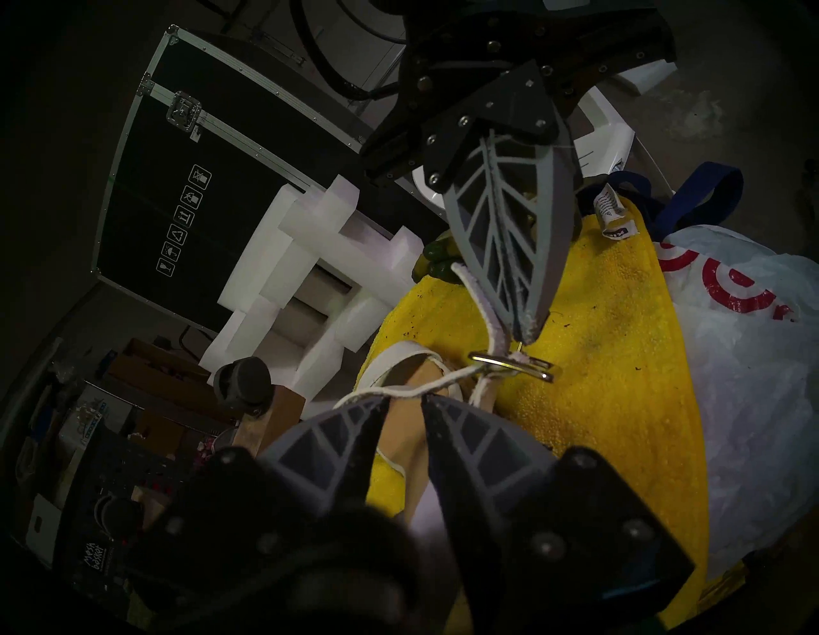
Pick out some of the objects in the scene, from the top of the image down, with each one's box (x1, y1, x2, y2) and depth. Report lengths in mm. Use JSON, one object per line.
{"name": "white foam block", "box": [614, 60, 677, 95], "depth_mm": 1263}
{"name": "white foam block", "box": [312, 175, 359, 232], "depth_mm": 798}
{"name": "white foam block", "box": [218, 185, 300, 312], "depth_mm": 1012}
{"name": "yellow cloth", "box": [364, 200, 709, 628], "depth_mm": 130}
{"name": "white foam block", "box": [281, 208, 412, 306], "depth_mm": 819}
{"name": "white foam block", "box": [388, 226, 424, 280], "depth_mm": 919}
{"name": "white foam block", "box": [260, 242, 318, 306], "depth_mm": 853}
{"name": "white foam block", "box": [333, 289, 391, 352], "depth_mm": 949}
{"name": "white foam block", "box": [227, 296, 280, 361], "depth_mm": 956}
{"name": "white foam block", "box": [199, 311, 246, 385], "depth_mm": 961}
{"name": "white foam block", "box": [290, 328, 344, 400], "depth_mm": 1048}
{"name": "brown cardboard box", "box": [108, 339, 241, 425], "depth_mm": 2262}
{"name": "brown cardboard box", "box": [130, 411, 185, 459], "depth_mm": 1637}

